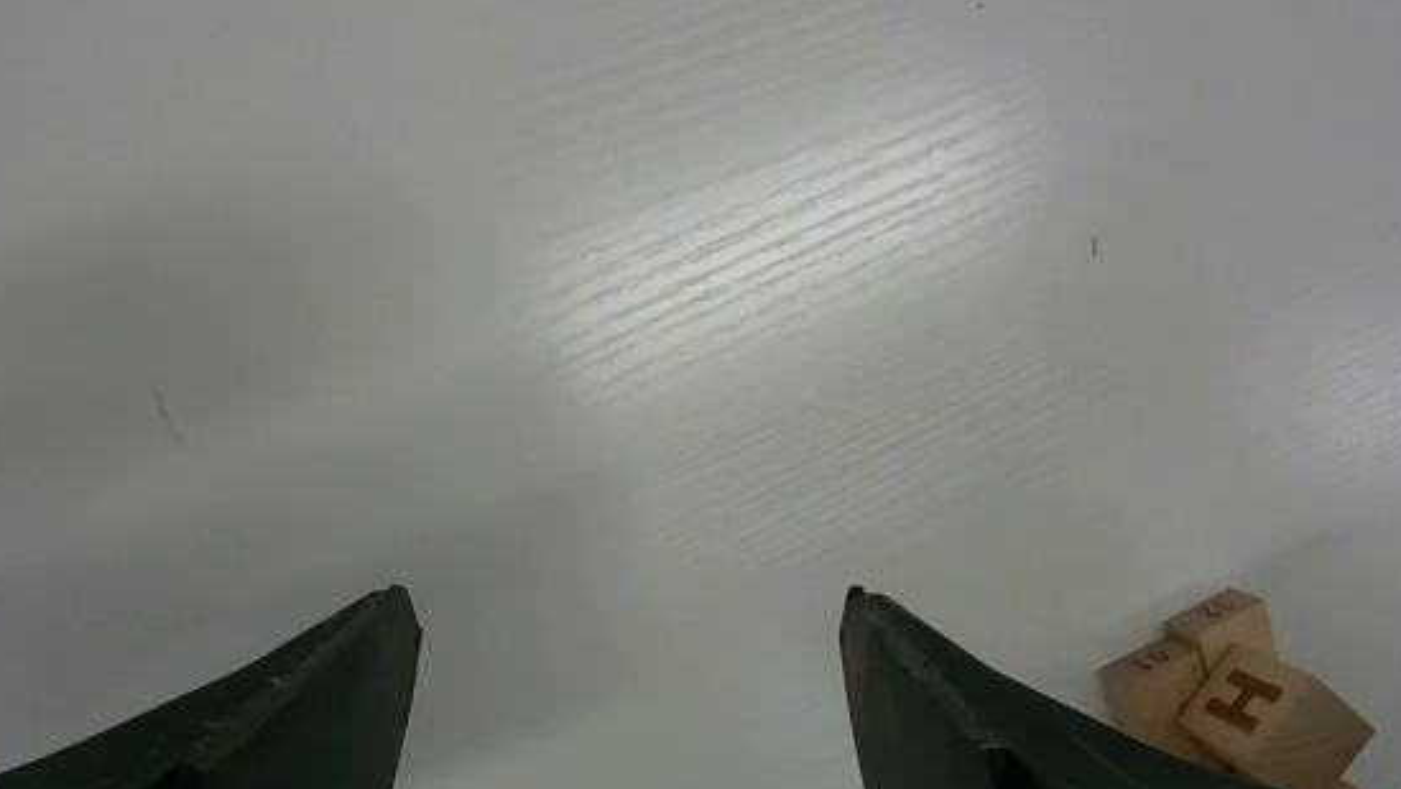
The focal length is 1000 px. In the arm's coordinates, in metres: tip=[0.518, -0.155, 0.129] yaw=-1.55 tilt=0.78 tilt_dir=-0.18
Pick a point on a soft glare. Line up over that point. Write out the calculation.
Soft glare: pixel (787, 231)
Going straight down, the gripper lands at: (556, 513)
Gap right in the image ~ 0.061 m
Gap up in the image ~ 0.073 m
Image right, in the arm's axes = (cos(yaw), sin(yaw)) = (cos(-1.55), sin(-1.55)) = (0.021, -1.000)
Image up, in the arm's axes = (-sin(yaw), cos(yaw)) = (1.000, 0.021)
Move = gap right * image right + gap up * image up = 0.061 * (0.021, -1.000) + 0.073 * (1.000, 0.021) = (0.074, -0.059) m
Target = tip + move = (0.518, -0.155) + (0.074, -0.059) = (0.592, -0.214) m
Distance to move = sqrt(0.074**2 + (-0.059)**2) = 0.095 m
Lined up already (within 0.02 m)? 0.095 >= 0.02, so no
